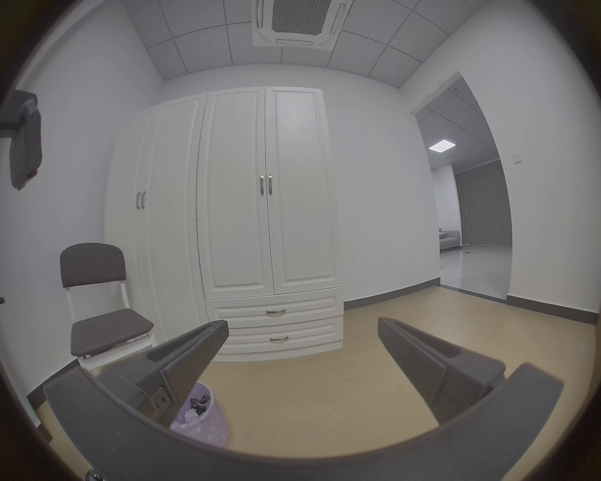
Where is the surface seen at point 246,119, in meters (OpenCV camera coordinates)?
(-0.331, -0.741, 0.821)

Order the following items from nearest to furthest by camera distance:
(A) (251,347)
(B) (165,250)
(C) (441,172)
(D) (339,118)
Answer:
(B) (165,250) < (A) (251,347) < (D) (339,118) < (C) (441,172)

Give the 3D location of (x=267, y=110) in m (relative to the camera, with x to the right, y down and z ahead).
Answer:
(-0.211, -0.820, 0.839)

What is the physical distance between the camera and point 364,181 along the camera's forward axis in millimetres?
1541

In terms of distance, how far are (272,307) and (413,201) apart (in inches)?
74.09

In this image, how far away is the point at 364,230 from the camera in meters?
1.546

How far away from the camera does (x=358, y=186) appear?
1.531m

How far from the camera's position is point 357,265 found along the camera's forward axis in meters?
1.539

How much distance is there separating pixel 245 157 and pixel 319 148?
17.14 inches

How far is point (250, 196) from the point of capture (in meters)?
0.839

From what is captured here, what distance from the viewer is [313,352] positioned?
911 mm

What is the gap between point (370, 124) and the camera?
5.102 feet

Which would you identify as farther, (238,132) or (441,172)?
(441,172)

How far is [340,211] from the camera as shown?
1.500 metres

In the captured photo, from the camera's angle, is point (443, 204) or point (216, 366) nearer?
point (216, 366)

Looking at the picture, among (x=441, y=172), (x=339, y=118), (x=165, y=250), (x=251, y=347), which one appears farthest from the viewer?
(x=441, y=172)

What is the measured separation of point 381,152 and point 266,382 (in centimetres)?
223.6

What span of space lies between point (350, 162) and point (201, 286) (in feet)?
5.428

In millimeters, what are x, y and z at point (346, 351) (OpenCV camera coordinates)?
(297, 710, 907)

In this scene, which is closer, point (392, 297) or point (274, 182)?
point (274, 182)

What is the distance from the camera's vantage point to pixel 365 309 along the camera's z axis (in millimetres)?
1477

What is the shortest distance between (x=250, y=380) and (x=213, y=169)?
1.181 meters

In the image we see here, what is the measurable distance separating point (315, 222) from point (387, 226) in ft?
3.542
